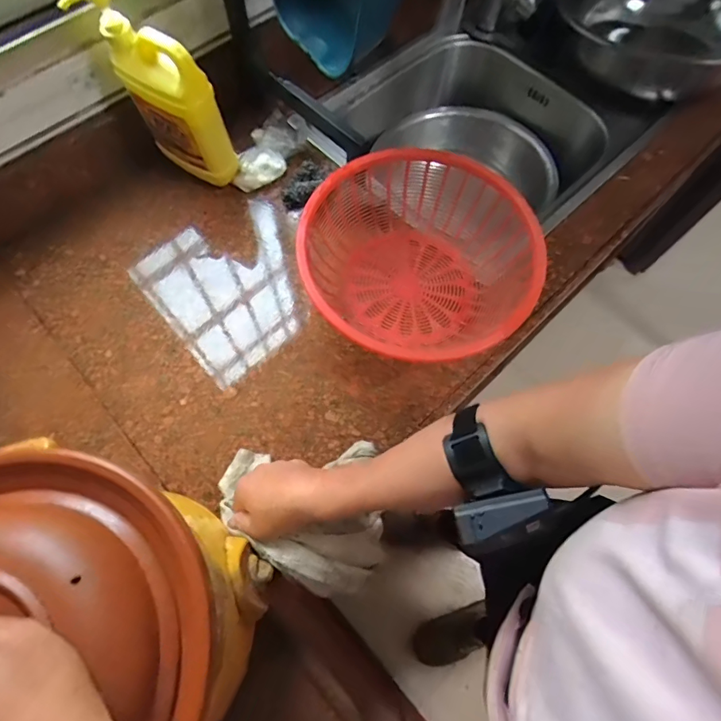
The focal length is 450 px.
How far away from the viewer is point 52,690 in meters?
0.205

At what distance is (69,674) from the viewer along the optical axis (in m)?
0.216

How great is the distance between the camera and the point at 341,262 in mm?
600

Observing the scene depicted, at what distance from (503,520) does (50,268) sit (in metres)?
0.633

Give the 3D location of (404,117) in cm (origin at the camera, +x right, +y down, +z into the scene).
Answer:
(8.8, -48.8, 90.6)

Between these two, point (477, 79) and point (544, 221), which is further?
point (477, 79)

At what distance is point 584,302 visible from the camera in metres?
1.621

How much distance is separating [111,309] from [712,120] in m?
1.049

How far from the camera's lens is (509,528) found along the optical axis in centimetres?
31.9

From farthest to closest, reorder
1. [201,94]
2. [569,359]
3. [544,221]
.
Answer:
[569,359]
[544,221]
[201,94]

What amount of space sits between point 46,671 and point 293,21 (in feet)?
1.991

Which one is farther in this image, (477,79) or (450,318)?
(477,79)

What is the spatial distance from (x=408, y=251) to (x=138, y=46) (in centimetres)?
38.8

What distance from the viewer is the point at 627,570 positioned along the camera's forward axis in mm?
226

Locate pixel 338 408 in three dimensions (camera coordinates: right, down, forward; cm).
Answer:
(-2.7, 5.8, 54.6)

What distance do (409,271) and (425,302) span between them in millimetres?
52

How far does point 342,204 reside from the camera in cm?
58.9

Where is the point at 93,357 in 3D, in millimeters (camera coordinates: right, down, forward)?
(-332, -4, 559)

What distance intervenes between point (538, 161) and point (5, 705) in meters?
0.940

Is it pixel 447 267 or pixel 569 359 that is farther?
pixel 569 359

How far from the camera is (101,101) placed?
585mm

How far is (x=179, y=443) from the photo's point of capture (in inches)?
20.68

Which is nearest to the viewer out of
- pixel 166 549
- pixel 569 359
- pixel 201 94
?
pixel 166 549
